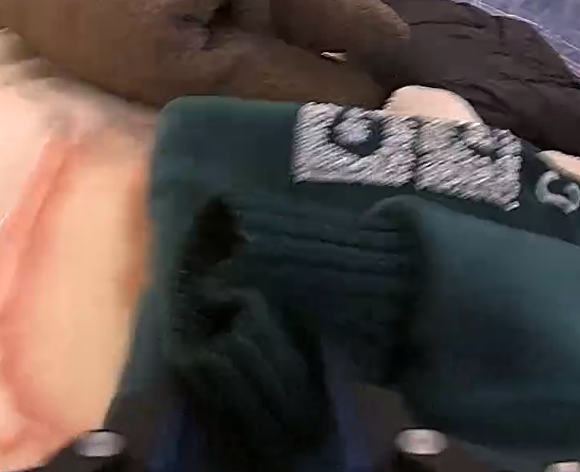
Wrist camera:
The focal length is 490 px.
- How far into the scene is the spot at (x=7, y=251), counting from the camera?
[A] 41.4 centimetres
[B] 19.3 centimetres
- [B] 19.3 centimetres
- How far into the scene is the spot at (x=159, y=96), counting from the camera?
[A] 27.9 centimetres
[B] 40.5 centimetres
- [A] 27.9 centimetres
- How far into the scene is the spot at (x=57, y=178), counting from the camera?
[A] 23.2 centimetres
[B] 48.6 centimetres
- [A] 23.2 centimetres
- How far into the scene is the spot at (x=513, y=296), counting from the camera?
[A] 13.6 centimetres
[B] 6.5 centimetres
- [A] 13.6 centimetres
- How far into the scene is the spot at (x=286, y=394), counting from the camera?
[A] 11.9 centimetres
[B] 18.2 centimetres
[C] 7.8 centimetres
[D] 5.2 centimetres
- [A] 11.9 centimetres
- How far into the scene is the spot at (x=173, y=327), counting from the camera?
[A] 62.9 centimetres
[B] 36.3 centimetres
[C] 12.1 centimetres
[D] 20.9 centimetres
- [C] 12.1 centimetres
